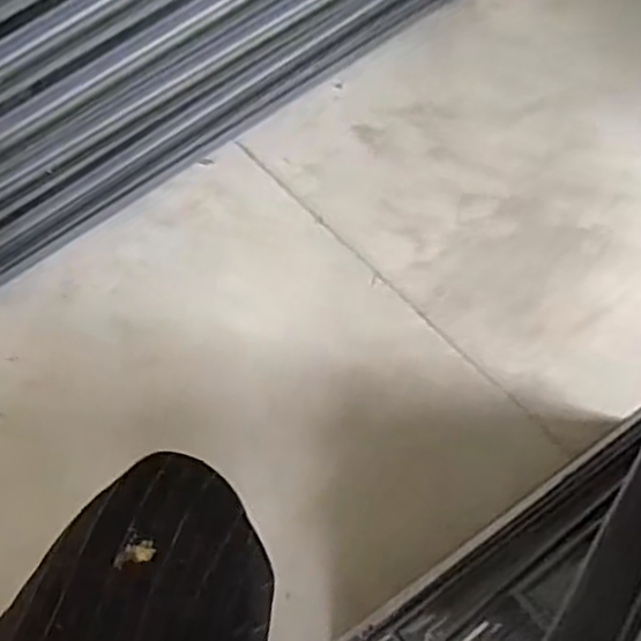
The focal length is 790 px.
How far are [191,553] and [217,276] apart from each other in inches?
26.85

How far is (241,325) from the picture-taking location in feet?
3.357

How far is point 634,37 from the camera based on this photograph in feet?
4.432

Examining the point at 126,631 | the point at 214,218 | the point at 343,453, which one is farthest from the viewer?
the point at 214,218

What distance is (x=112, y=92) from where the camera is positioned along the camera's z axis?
0.916 meters

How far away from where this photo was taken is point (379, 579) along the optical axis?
904 millimetres

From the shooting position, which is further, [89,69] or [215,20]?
[215,20]

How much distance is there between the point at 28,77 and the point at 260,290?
1.270ft

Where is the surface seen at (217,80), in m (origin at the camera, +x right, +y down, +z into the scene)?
(-0.140, -0.299, 1.082)

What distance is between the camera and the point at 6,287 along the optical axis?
97.9 cm

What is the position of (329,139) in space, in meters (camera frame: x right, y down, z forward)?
(0.003, -0.238, 1.173)

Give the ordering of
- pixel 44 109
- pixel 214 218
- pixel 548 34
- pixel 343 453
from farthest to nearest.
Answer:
1. pixel 548 34
2. pixel 214 218
3. pixel 343 453
4. pixel 44 109

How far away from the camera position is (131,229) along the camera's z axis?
106.2cm

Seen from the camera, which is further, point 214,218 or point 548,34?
point 548,34

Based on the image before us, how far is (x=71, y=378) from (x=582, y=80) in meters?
0.852

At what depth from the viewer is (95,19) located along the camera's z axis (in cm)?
81.5

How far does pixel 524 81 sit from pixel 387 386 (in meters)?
0.536

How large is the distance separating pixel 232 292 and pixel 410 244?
9.87 inches

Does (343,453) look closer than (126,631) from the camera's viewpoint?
No

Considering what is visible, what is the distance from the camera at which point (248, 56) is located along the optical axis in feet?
3.595

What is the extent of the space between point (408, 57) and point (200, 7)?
1.379 feet

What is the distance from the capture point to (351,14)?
46.57 inches

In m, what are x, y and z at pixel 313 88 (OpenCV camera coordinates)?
(-0.021, -0.316, 1.220)
